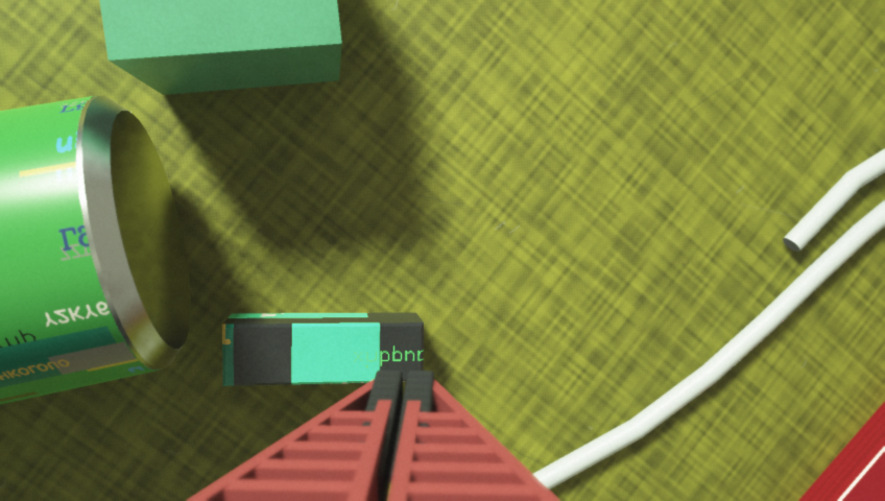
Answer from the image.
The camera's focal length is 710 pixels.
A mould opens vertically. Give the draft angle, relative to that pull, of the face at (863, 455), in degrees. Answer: 0
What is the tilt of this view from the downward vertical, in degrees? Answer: 10
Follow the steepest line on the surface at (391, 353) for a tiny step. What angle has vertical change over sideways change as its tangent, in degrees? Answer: 0
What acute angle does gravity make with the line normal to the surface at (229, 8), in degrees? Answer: 0
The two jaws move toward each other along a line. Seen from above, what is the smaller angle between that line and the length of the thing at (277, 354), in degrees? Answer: 1
